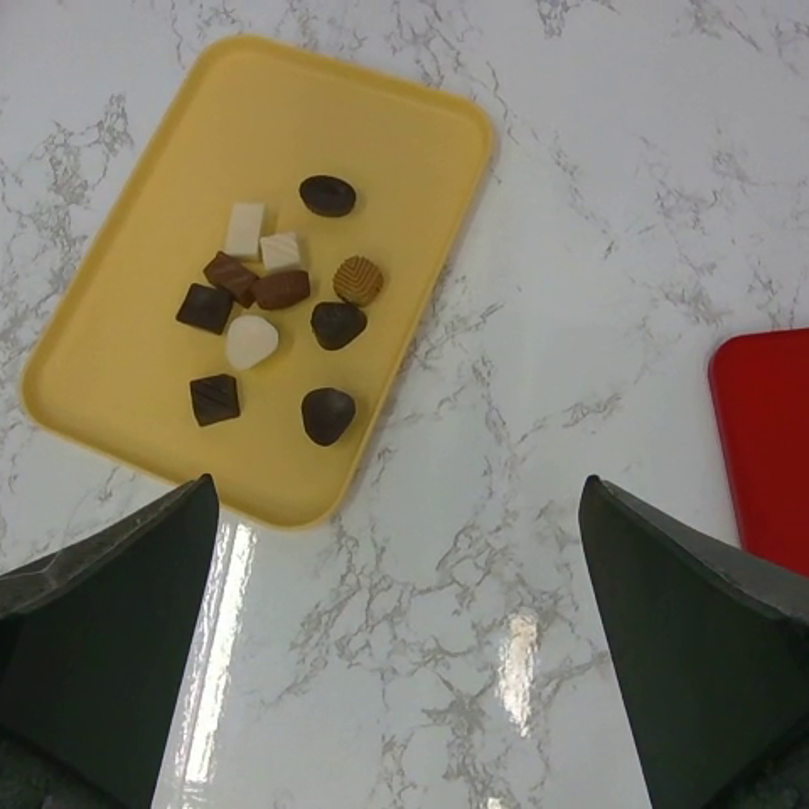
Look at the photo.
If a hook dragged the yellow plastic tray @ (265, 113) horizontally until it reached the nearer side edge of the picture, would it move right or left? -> left
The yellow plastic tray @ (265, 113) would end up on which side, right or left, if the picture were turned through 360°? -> left
